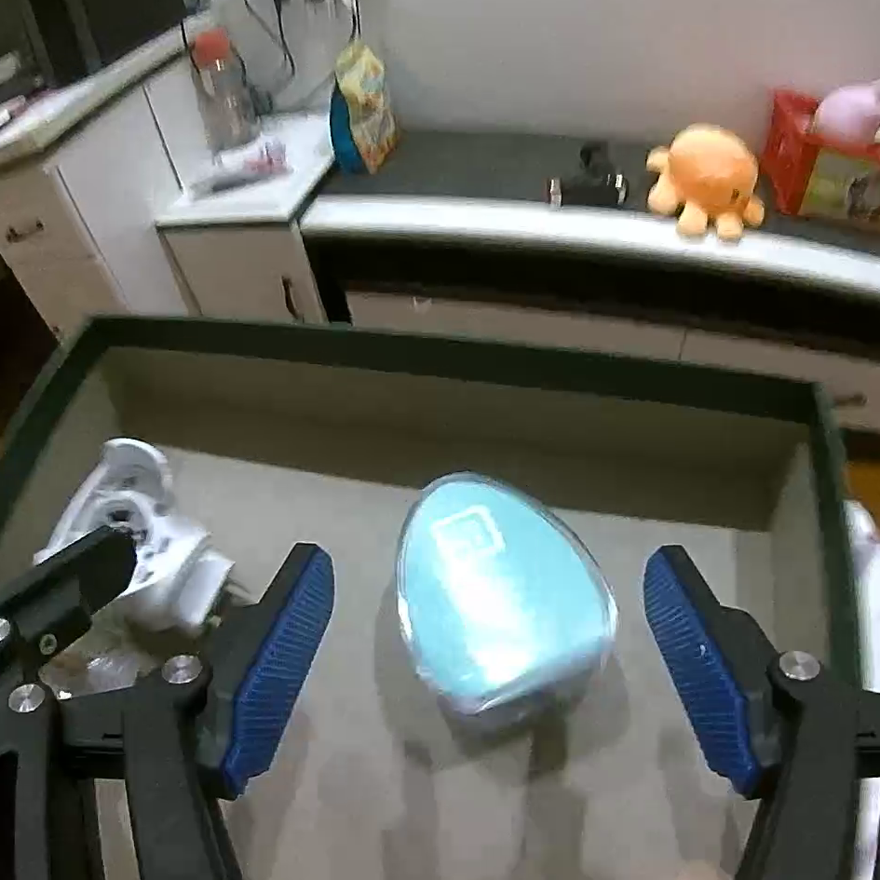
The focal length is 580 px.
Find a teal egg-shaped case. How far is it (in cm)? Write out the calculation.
Position in the image: (507, 602)
Opposite edges: (403, 637), (583, 545)
Size in pixels = sqrt((583 - 403)^2 + (637 - 545)^2) = 202 px
True size: about 5.5 cm
Depth = focal length * true size / size in pixels = 580 * 5.5 / 202 = 15.8 cm
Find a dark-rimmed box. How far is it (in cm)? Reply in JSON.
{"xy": [823, 415], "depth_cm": 14.9}
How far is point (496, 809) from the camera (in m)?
0.14
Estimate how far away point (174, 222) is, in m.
0.86
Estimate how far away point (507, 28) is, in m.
0.86
